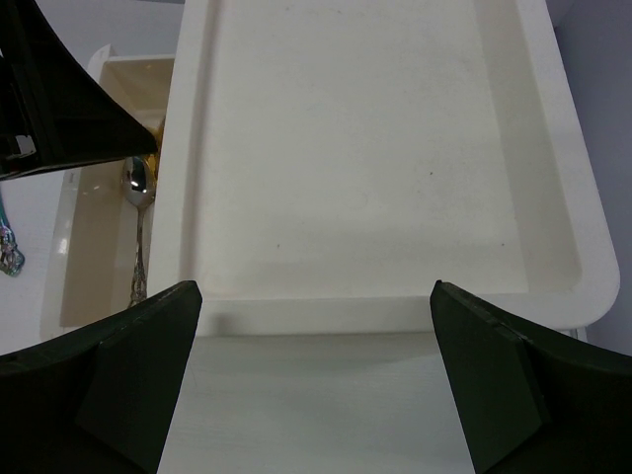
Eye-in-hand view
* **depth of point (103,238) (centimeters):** 32
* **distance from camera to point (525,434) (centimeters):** 8
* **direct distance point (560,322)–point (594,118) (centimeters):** 46
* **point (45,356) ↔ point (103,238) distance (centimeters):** 27
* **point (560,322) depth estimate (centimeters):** 15
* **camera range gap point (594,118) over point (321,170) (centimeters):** 29
